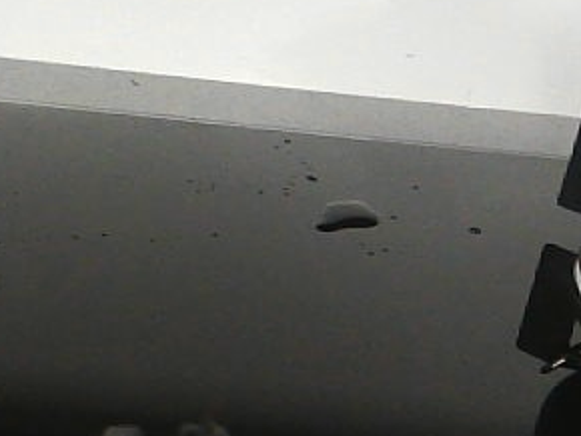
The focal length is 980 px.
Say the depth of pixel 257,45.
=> 56 cm
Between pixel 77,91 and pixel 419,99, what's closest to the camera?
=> pixel 77,91
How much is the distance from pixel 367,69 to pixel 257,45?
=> 7 cm
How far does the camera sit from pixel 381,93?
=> 58 cm
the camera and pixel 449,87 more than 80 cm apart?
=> no
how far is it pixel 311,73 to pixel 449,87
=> 8 cm
